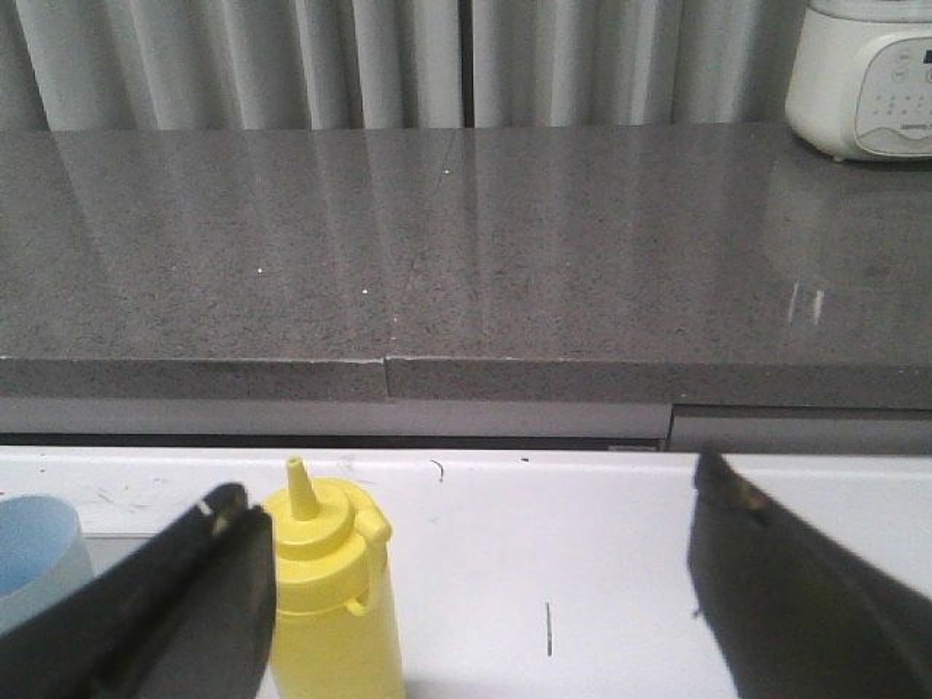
fingertips to the bottle at pixel column 335, row 641 along approach axis:
15 centimetres
the cup at pixel column 44, row 552 forward offset from the jaw tips along the approach axis:
23 centimetres
required lateral move for the cup at pixel column 44, row 552:
left
fingertip centering move for the bottle at pixel column 335, row 641:
6 centimetres left; 16 centimetres down
